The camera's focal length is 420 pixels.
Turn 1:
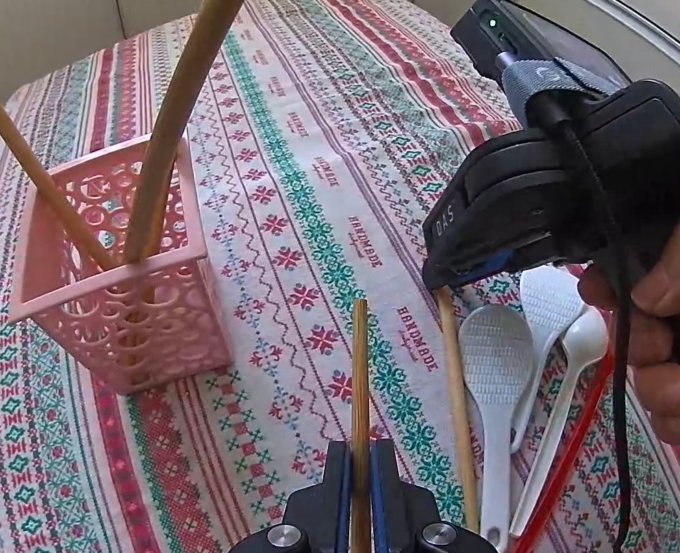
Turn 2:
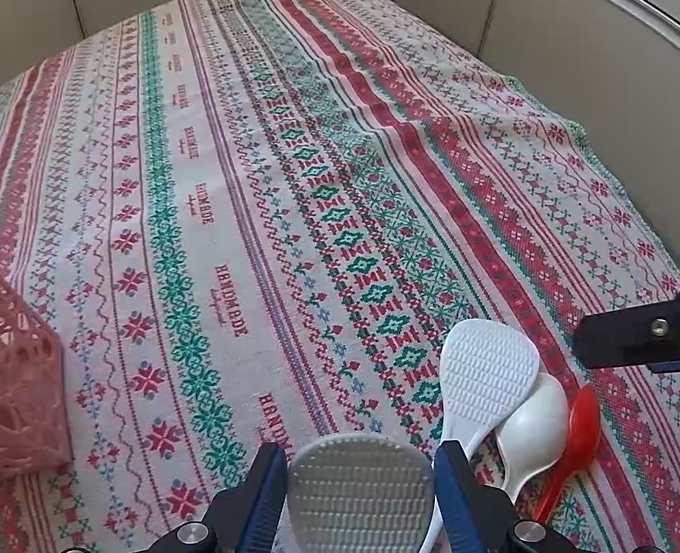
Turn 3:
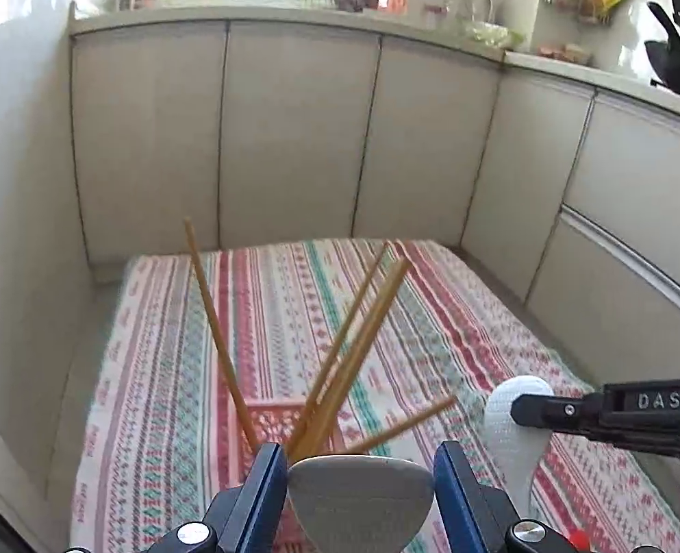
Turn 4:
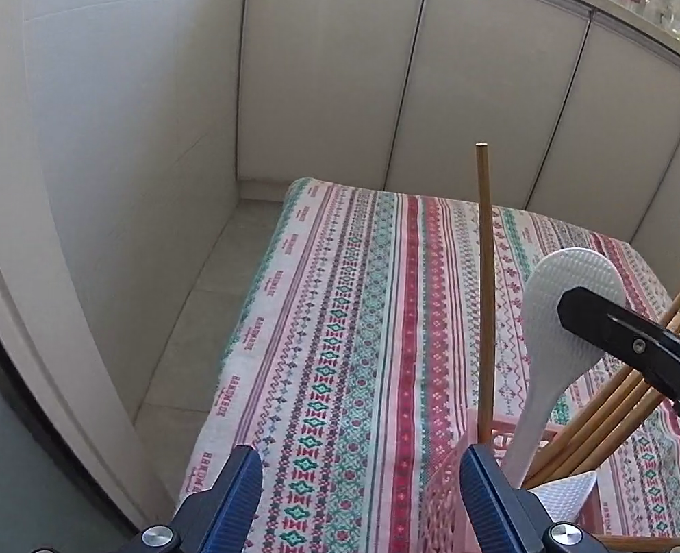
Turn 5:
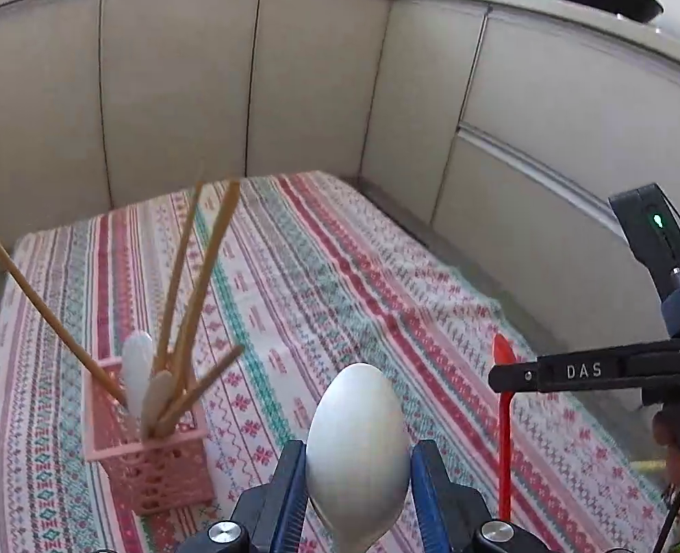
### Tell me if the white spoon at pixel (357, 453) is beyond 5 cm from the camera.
yes

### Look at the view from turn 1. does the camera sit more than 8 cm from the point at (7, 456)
yes

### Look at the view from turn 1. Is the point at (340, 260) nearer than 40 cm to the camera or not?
yes

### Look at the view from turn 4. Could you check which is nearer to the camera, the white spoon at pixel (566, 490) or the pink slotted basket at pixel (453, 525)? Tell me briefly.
The white spoon, it seems.

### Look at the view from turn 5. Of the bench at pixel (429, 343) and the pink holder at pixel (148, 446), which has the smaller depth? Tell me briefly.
The pink holder, it seems.

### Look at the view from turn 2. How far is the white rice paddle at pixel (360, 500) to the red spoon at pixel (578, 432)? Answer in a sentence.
I'd say 11.6 cm.

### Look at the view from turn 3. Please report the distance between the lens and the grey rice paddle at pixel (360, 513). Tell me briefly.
Approximately 10.8 cm.

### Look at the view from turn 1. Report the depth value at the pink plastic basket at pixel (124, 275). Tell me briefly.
Around 12.9 cm.

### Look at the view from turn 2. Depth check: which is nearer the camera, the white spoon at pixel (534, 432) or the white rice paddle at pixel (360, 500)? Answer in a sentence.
It's the white rice paddle.

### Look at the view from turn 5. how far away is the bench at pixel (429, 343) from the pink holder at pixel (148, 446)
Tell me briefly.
Roughly 32.8 cm.

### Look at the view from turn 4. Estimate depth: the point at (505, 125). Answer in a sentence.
It's roughly 97.6 cm from the lens.

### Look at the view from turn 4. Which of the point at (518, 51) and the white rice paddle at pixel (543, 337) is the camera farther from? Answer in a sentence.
That would be the point at (518, 51).

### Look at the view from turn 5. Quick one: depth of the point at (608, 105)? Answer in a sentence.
I'd say 64.7 cm.

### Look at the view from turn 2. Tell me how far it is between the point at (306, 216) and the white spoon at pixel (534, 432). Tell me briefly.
Close to 16.0 cm.

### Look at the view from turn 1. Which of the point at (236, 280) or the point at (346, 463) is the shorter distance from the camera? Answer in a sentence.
The point at (346, 463) sits closer.

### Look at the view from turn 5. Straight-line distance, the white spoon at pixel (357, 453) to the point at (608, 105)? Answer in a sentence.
It comes to 83.5 cm.

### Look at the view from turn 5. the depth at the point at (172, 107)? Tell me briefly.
Roughly 99.6 cm from the viewpoint.

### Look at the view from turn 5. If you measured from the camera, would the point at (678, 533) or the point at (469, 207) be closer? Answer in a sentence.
It's the point at (678, 533).

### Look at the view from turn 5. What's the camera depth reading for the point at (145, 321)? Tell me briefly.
Somewhere near 43.7 cm.

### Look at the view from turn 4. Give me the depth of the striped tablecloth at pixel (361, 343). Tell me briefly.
Maybe 37.3 cm.

